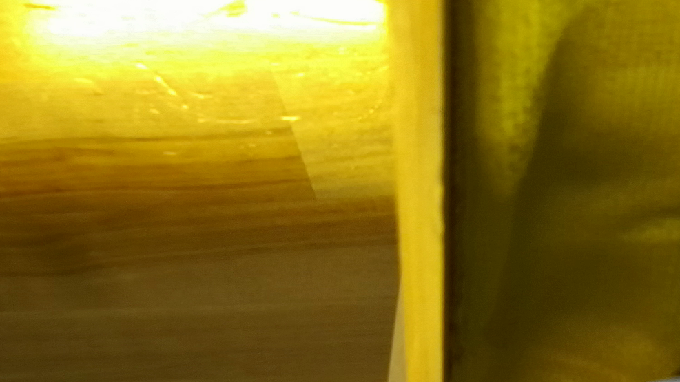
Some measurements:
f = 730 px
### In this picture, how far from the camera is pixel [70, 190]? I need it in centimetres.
about 22.3 centimeters

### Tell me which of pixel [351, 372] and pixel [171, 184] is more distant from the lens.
pixel [351, 372]

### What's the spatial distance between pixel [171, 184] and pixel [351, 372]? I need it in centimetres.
about 10.5 centimeters

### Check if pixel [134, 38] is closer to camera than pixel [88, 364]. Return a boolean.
true

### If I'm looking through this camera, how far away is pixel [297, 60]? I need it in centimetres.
about 18.0 centimeters

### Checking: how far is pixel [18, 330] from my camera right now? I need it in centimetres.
about 27.9 centimeters

